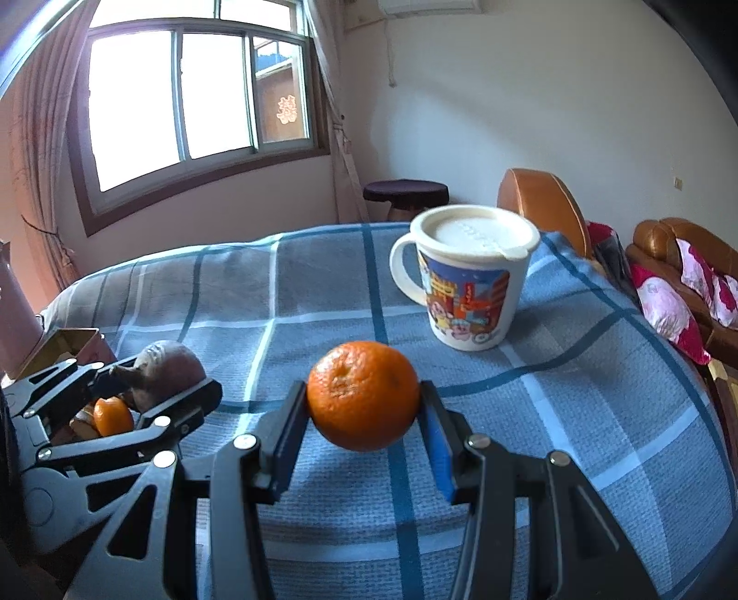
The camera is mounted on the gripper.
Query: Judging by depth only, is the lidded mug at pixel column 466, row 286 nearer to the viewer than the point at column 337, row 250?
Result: Yep
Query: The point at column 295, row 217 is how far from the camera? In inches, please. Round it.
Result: 75 inches
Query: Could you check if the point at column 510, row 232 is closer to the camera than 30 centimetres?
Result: Yep
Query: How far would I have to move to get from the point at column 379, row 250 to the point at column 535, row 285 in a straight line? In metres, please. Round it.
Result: 0.16 metres
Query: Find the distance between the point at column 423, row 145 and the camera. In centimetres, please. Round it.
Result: 197 centimetres
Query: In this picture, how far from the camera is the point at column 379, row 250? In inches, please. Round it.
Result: 11 inches
